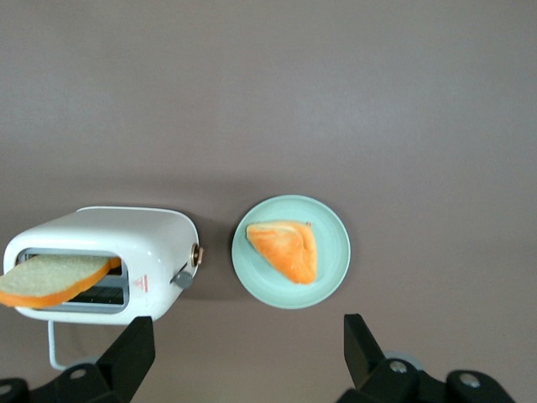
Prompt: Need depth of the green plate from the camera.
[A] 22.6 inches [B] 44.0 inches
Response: A

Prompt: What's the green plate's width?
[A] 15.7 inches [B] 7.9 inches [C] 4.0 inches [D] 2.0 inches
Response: B

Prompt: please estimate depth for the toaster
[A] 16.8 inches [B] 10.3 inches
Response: A

